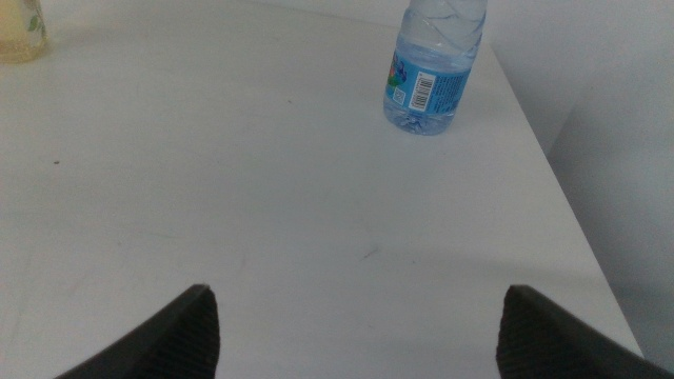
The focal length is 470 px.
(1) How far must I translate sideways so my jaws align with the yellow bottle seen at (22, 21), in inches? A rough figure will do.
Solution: That's 10 in to the left.
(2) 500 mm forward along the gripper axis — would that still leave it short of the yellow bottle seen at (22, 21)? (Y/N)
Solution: N.
